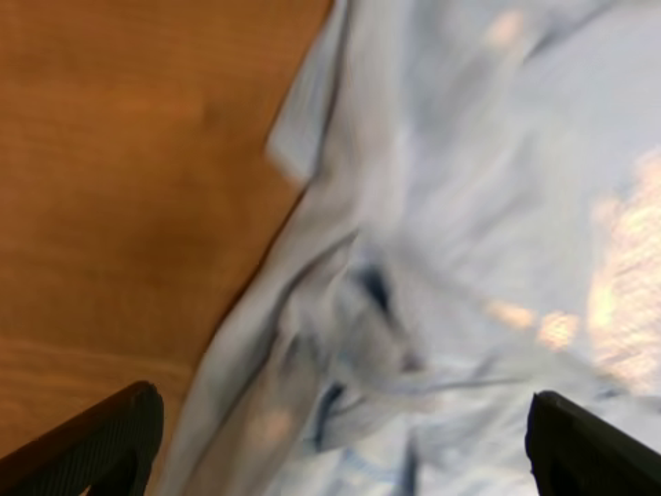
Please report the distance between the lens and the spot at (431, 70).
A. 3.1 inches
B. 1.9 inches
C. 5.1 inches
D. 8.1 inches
D
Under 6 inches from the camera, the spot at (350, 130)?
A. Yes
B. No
B
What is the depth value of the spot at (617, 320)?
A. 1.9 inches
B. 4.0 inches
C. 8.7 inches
C
